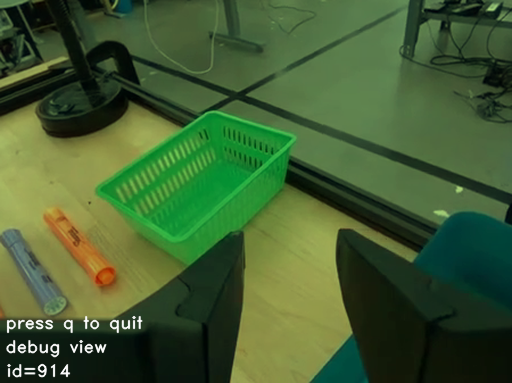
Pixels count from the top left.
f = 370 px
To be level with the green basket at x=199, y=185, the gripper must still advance 27 cm.
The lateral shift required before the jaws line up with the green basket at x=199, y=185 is 7 cm left.
